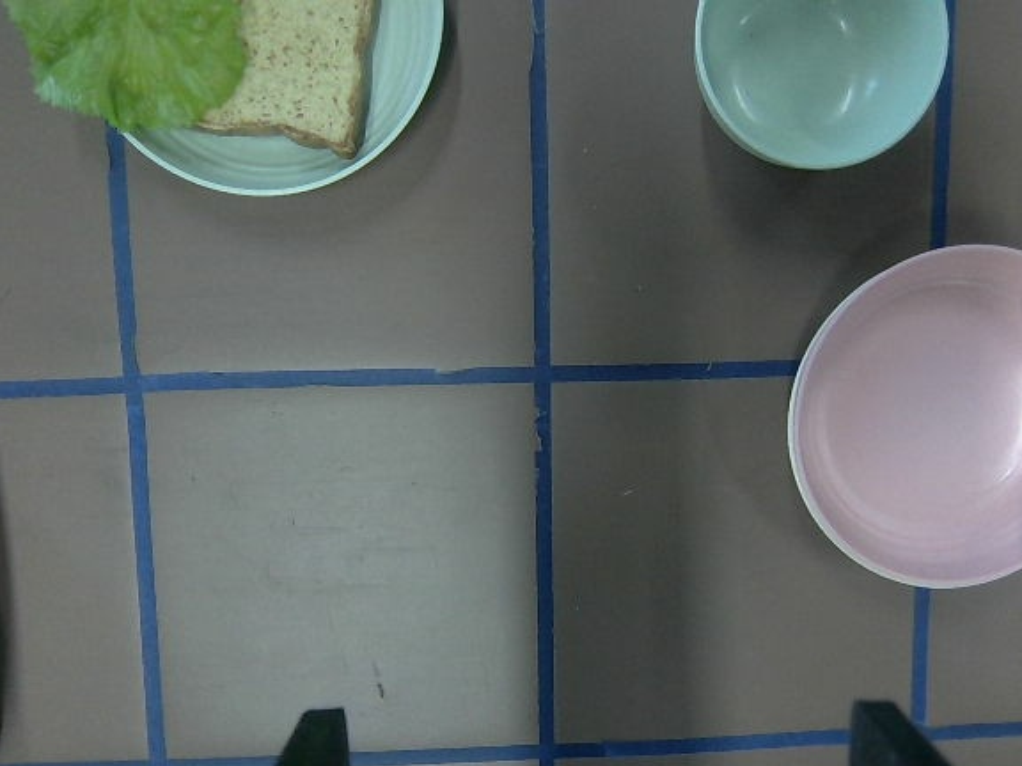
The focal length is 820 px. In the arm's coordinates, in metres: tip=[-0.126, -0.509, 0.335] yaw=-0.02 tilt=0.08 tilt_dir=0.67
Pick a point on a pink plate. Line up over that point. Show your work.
Pink plate: at (941, 424)
Going straight down, the gripper lands at: (522, 486)
Error right in the picture ≈ 0.257 m
Error up in the picture ≈ 0.033 m
Picture right, in the arm's axes = (cos(yaw), sin(yaw)) = (cos(-0.02), sin(-0.02)) = (1.000, -0.020)
Picture up, in the arm's axes = (-sin(yaw), cos(yaw)) = (0.020, 1.000)
Move = error right × picture right + error up × picture up = 0.257 × (1.000, -0.020) + 0.033 × (0.020, 1.000) = (0.258, 0.028) m
Goal = tip + move = (-0.126, -0.509) + (0.258, 0.028) = (0.132, -0.481) m
Length of the move = √(0.258² + 0.028²) = 0.260 m
Lined up to begin with (within 0.02 m)? 0.260 ≥ 0.02, so no
